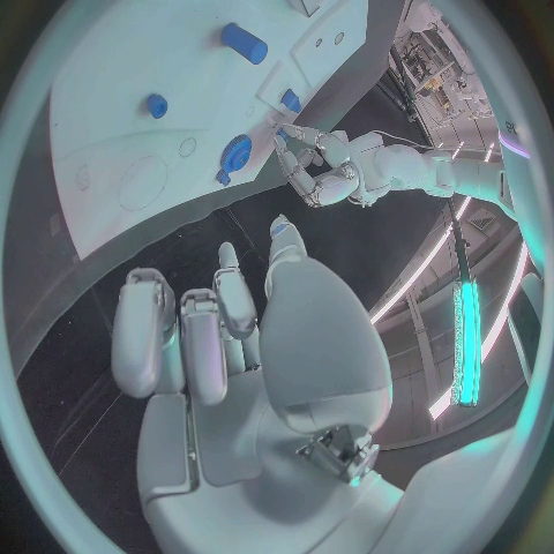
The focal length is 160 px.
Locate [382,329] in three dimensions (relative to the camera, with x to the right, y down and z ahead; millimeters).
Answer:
(1984, 764, 2315)

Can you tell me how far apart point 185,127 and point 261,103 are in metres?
0.12

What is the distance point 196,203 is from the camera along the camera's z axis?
273 millimetres

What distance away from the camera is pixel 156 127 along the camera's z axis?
0.323 feet

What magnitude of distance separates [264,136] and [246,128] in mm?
72

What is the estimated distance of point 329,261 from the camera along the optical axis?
0.87 meters

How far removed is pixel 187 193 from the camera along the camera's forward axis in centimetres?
22.5

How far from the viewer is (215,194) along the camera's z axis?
307 millimetres

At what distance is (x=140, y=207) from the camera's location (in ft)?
0.52

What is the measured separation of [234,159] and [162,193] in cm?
12.2

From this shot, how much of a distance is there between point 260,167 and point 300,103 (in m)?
0.17

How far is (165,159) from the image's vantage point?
14.2cm

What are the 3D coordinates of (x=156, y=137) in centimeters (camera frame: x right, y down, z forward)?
(-11.7, -11.2, 10.9)

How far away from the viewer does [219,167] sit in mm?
243

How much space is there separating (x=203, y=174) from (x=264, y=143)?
0.15 metres

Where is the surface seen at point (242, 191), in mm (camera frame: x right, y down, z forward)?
(-80, -190, 408)

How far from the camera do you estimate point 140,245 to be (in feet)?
0.68
